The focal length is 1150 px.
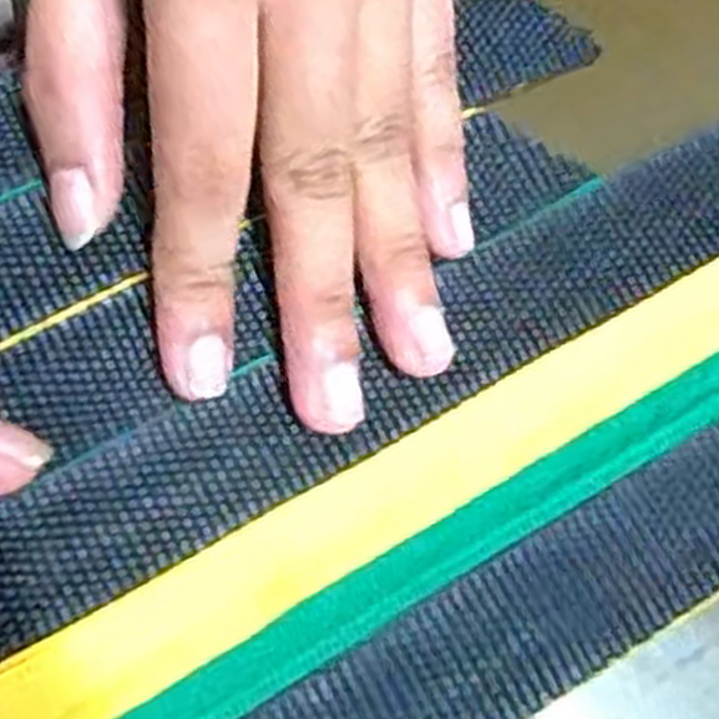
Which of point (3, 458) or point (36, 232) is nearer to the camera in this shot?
point (3, 458)

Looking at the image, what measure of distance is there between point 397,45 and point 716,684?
0.130 meters

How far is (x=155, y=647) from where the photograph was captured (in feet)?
0.681

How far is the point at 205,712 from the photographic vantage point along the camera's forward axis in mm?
205

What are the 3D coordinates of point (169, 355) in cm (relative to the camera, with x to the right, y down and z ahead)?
(-3.5, -0.1, 21.3)

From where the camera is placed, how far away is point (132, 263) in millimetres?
224

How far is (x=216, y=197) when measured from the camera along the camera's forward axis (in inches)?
7.85

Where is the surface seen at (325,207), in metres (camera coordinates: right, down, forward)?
(-0.006, -0.028, 0.210)

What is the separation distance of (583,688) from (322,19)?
4.96 inches

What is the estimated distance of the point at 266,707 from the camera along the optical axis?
0.208 metres

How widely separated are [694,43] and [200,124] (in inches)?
8.01

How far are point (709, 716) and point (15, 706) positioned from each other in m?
0.121

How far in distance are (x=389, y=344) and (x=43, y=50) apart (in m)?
0.085

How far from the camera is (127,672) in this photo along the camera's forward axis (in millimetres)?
205

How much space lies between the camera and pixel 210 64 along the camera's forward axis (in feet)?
0.623

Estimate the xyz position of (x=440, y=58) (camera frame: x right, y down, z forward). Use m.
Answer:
(0.016, -0.059, 0.221)

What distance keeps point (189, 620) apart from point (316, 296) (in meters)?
0.061

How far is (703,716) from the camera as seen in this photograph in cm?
22.0

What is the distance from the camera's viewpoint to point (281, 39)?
0.637ft
